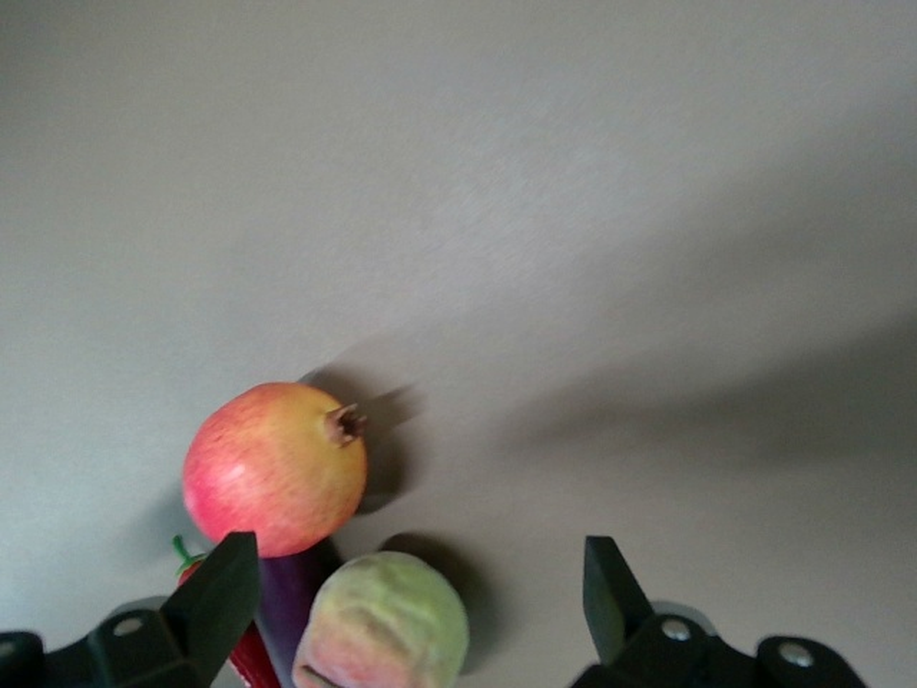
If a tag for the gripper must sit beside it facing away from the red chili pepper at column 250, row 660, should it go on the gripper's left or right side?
right
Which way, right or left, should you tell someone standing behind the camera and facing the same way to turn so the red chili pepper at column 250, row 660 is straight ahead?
left
